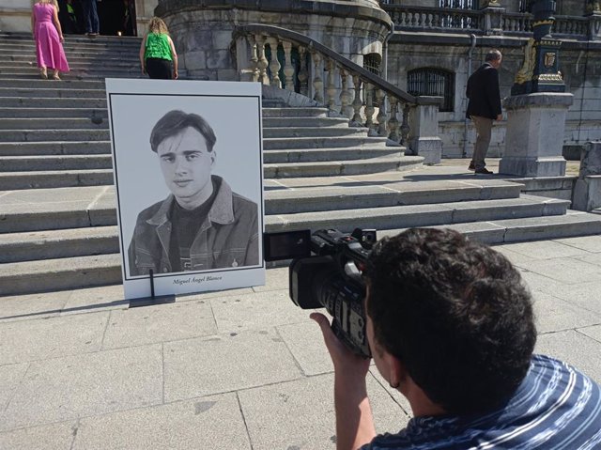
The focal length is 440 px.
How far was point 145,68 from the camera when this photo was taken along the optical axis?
692cm

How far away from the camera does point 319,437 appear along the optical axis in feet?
6.64

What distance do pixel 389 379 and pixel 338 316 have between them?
0.27 m

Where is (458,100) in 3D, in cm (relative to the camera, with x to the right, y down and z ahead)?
(611, -478, 1697)

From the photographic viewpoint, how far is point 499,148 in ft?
55.2

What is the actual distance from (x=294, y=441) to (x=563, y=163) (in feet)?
22.8

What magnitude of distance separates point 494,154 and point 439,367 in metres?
17.7

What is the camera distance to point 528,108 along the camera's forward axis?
6.93 meters

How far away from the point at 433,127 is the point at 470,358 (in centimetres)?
898

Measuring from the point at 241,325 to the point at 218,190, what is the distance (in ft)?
3.46

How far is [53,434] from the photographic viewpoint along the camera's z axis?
2.05m

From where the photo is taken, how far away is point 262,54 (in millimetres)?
9133

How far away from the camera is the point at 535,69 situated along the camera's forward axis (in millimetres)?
6953

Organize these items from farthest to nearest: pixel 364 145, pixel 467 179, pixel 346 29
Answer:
pixel 346 29
pixel 364 145
pixel 467 179

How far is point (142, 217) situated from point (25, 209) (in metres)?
1.91

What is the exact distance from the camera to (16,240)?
4.01 m

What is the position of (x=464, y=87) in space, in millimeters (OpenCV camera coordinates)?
(6347, -5310, 17031)

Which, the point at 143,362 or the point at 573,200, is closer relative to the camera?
the point at 143,362

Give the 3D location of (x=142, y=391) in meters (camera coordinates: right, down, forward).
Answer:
(-0.85, 0.89, 2.36)

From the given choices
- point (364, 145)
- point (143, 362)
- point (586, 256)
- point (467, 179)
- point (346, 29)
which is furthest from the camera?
point (346, 29)

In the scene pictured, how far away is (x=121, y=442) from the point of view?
1.99 meters

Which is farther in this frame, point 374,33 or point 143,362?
point 374,33

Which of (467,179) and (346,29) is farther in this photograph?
(346,29)
